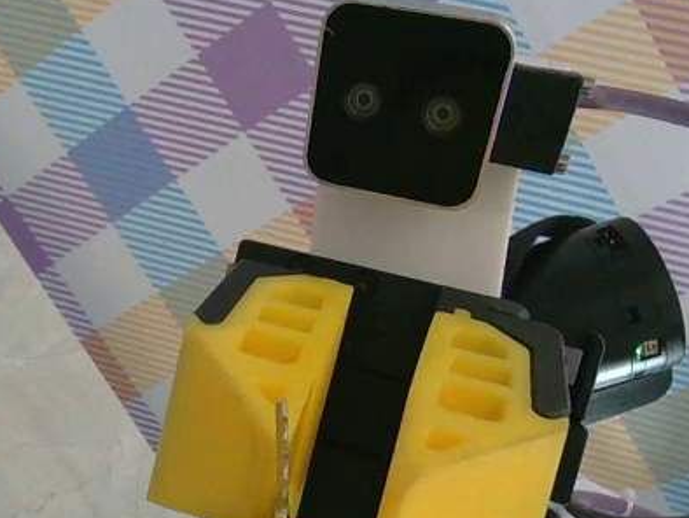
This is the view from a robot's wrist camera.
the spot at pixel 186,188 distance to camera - 70.8 cm.
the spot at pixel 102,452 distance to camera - 62.5 cm.
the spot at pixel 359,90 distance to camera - 16.1 cm.
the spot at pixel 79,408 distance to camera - 62.9 cm.
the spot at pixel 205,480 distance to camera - 9.9 cm.
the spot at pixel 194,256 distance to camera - 72.1 cm.
